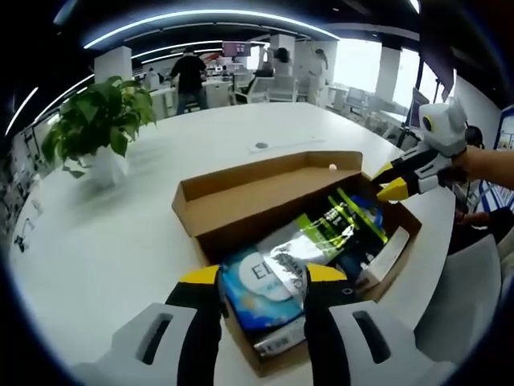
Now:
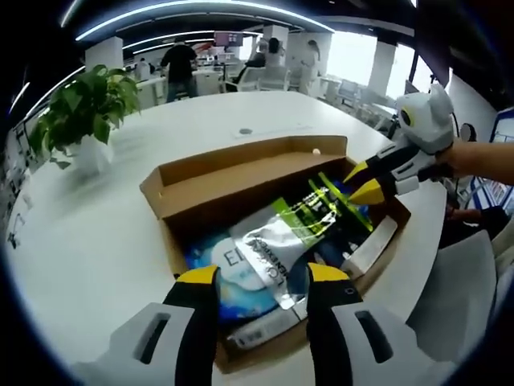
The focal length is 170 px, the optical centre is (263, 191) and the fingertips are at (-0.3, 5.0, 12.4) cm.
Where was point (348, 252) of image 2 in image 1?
[365, 262]
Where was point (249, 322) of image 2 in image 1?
[275, 330]
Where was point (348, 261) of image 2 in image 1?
[366, 271]
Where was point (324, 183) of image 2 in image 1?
[342, 199]
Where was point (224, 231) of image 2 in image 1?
[251, 246]
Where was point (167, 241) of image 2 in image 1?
[200, 258]
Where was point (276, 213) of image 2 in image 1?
[300, 228]
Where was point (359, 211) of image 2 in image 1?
[374, 223]
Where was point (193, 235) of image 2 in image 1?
[223, 251]
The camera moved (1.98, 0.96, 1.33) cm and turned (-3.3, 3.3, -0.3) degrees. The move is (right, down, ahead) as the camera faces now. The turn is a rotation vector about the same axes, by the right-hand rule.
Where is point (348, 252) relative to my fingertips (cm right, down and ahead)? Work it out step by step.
Match in image 1: (365, 262)
Lens distortion: too large to triangulate
Depth ≈ 18.2 cm
Right of the camera ≈ 10.5 cm
Down from the camera ≈ 7.5 cm
Offset = (right, down, depth) - fingertips = (10.5, 7.5, 18.2) - (-0.3, 5.0, 12.4) = (10.8, 2.5, 5.8) cm
Would the fingertips close on that exact spot? no
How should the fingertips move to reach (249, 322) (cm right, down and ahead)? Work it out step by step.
Match in image 1: (275, 330)
Lens distortion: too large to triangulate
Depth ≈ 13.7 cm
Right of the camera ≈ -1.5 cm
Down from the camera ≈ 13.6 cm
Offset = (right, down, depth) - fingertips = (-1.5, 13.6, 13.7) - (-0.3, 5.0, 12.4) = (-1.2, 8.6, 1.3) cm
Would the fingertips close on that exact spot? no
